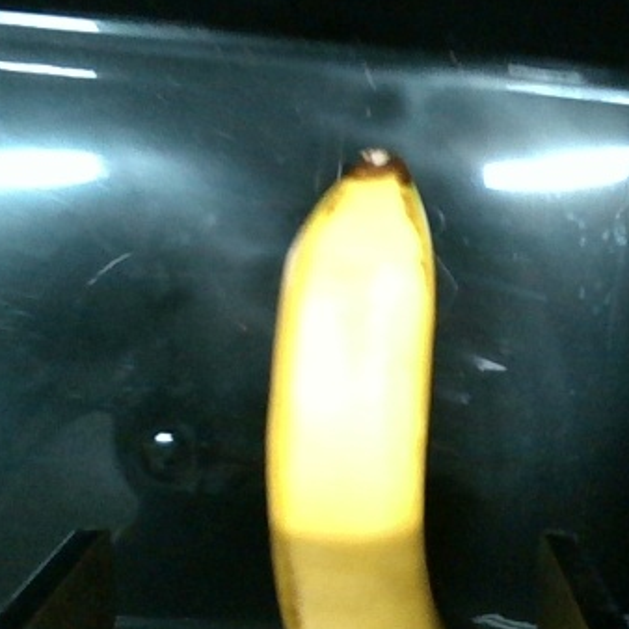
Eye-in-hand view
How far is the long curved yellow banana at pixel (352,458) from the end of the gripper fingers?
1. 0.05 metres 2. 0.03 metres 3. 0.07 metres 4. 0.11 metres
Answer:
2. 0.03 metres
